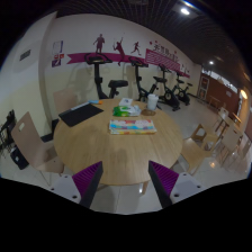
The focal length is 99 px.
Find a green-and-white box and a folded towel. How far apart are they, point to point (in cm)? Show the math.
Green-and-white box: at (125, 109), depth ≈ 74.5 cm
Folded towel: at (132, 126), depth ≈ 60.7 cm
Gap in the image plane ≈ 13.4 cm
Depth gap = 74.5 - 60.7 = 13.8 cm
Straight-line distance = √(gap in the image plane² + depth gap²) = √(13.4² + 13.8²) = 19.2 cm
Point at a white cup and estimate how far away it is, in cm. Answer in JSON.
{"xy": [152, 103], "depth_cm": 76.4}
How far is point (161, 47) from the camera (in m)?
2.561
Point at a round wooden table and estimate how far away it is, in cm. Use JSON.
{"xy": [112, 146], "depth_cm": 47.5}
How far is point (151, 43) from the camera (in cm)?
224.2
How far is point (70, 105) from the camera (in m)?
1.392
